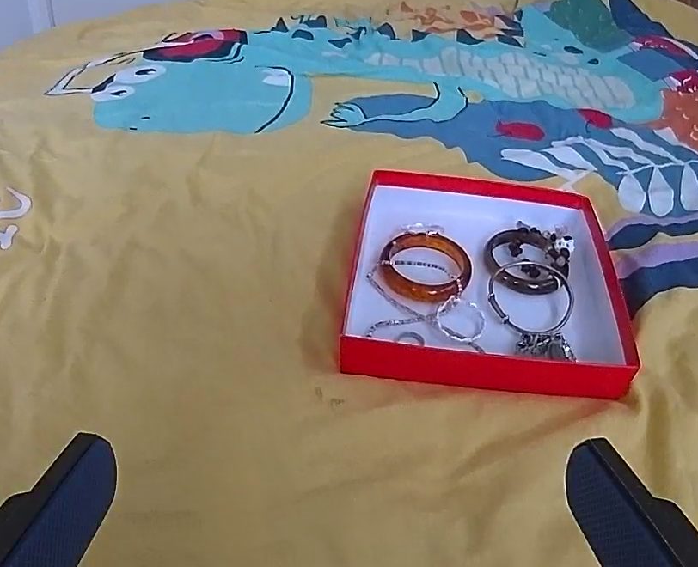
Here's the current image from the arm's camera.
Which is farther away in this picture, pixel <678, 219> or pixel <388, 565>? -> pixel <678, 219>
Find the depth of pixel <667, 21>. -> 87.0 cm
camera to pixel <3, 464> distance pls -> 27.5 cm
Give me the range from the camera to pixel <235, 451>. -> 30.4 cm
